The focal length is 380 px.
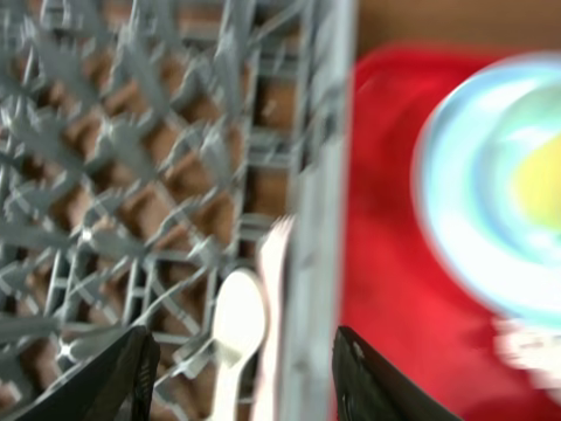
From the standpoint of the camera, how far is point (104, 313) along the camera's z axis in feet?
0.772

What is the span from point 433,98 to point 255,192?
0.148 metres

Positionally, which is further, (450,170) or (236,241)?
(450,170)

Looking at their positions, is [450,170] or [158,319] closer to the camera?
[158,319]

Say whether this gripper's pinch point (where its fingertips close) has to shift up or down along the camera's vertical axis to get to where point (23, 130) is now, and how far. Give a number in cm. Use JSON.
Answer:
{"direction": "up", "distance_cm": 7.5}

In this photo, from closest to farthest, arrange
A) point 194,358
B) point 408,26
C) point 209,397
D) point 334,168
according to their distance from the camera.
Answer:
point 334,168 → point 194,358 → point 209,397 → point 408,26

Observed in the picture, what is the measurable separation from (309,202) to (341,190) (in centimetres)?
3.5

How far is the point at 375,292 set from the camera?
25.7 cm

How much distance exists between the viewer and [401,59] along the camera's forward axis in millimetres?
286

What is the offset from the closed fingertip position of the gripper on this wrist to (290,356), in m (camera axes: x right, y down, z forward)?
(0.015, 0.041, 0.103)

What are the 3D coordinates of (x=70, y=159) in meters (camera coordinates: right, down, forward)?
(-0.132, -0.032, 0.227)

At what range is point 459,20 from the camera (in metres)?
0.307

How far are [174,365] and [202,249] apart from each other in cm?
7.2

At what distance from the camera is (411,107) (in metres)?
0.286

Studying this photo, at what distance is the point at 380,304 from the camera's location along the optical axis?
0.256 metres

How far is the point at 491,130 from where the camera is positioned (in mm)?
282

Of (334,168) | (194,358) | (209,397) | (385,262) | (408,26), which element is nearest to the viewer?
(334,168)

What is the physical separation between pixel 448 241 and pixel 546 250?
66 millimetres

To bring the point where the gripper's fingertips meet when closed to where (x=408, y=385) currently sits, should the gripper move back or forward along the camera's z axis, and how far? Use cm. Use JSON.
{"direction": "back", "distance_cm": 2.8}

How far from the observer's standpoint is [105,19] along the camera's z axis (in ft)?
0.912

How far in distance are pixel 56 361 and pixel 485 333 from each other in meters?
0.279

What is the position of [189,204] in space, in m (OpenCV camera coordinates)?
(-0.061, -0.004, 0.250)

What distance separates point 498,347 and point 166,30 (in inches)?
12.06

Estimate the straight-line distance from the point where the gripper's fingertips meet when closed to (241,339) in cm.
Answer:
12.8

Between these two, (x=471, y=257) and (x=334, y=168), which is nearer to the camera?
(x=334, y=168)

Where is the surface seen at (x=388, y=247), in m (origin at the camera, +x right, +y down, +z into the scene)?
(0.072, 0.025, 0.264)

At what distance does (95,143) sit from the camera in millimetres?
263
